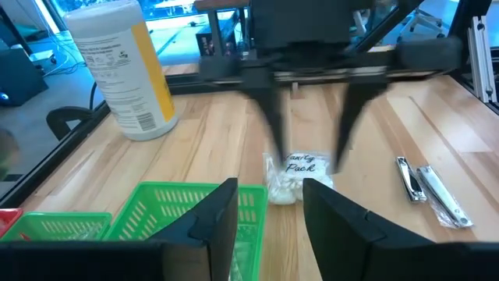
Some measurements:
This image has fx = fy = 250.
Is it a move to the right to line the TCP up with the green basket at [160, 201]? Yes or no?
No.

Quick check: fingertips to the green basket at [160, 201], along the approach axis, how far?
0.161m.

